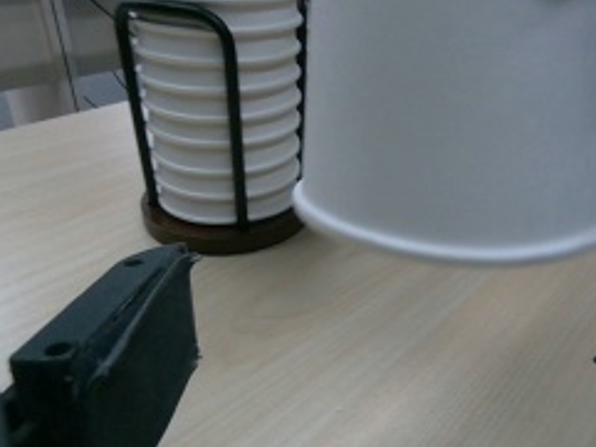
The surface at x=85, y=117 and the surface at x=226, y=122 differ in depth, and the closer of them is the surface at x=226, y=122.
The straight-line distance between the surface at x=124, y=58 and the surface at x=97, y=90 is 117.8 cm.
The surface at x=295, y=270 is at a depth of 28.7 cm.
